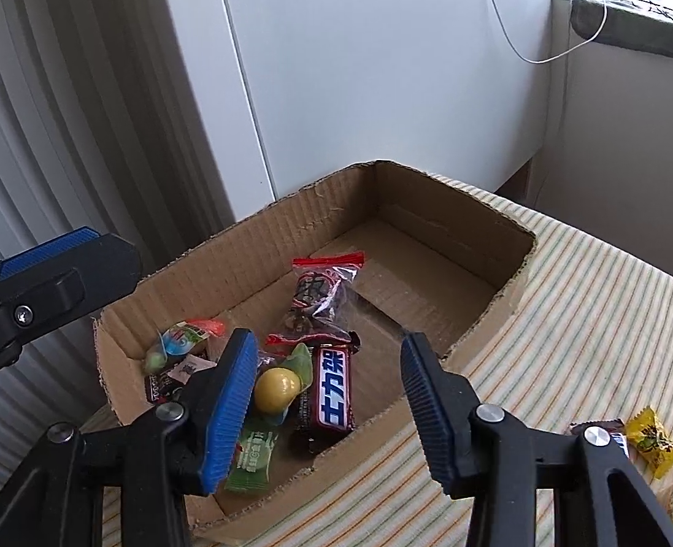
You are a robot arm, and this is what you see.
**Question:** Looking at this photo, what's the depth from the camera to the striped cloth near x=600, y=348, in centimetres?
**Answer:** 21.6

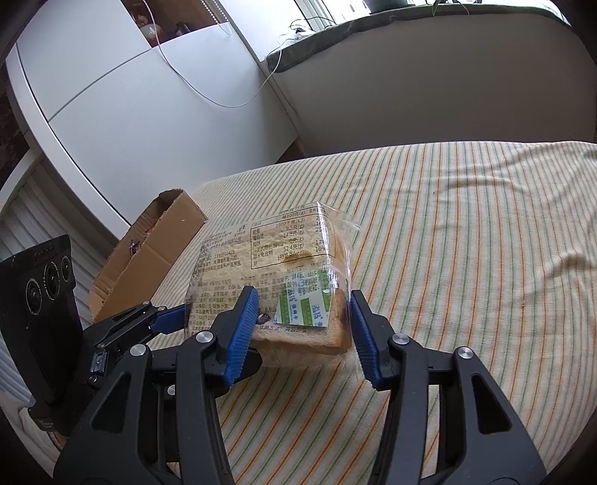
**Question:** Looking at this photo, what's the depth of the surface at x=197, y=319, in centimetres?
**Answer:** 12.9

